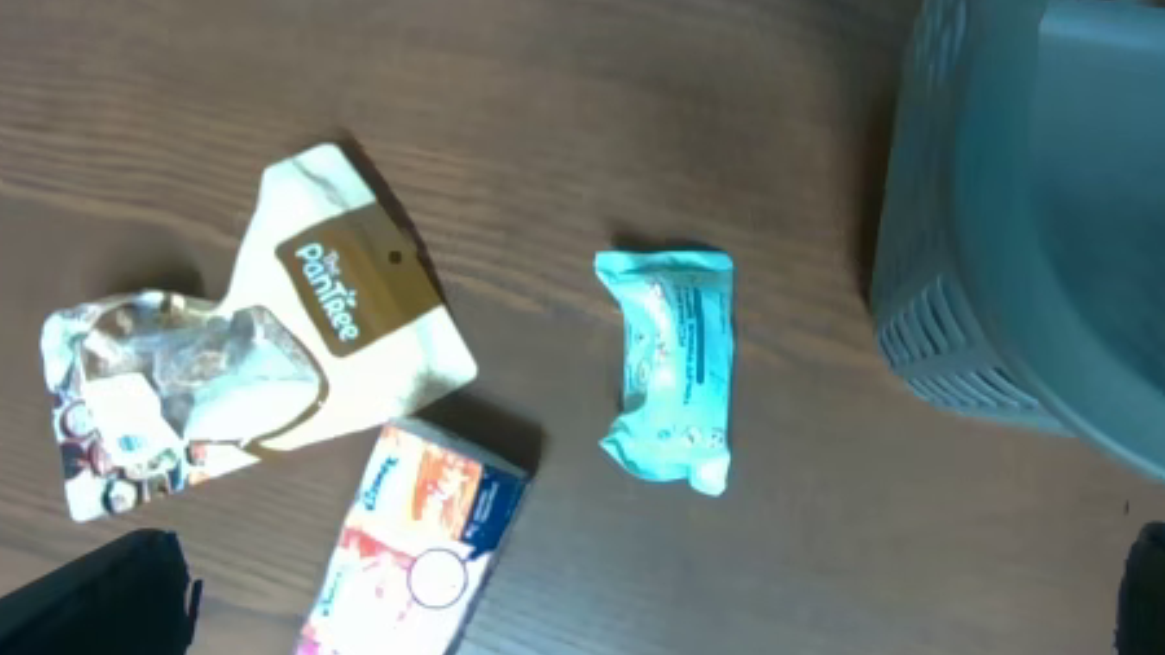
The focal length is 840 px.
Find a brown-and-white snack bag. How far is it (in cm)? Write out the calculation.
Position in the image: (200, 384)
Edge pixels: (55, 428), (415, 252)
Size in the image = sqrt((415 - 55)^2 + (428 - 252)^2) = 401 px
Real size: about 21.3 cm
Distance from the camera = focal length * real size / size in the image = 840 * 21.3 / 401 = 44.6 cm
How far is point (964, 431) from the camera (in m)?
0.445
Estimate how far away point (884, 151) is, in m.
0.482
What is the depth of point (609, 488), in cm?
45.0
